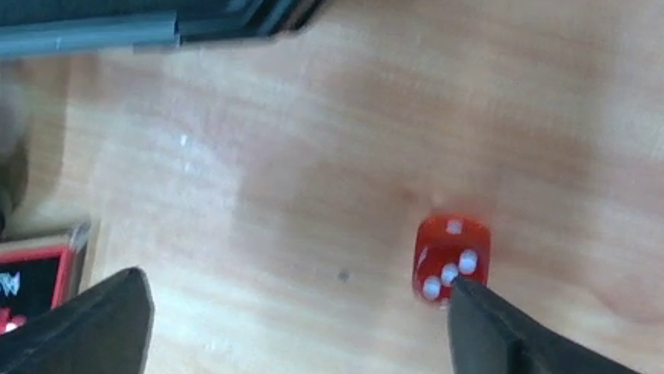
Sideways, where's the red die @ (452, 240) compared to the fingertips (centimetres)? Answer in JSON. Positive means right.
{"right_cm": 4}
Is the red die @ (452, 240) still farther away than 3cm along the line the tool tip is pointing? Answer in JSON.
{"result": false}
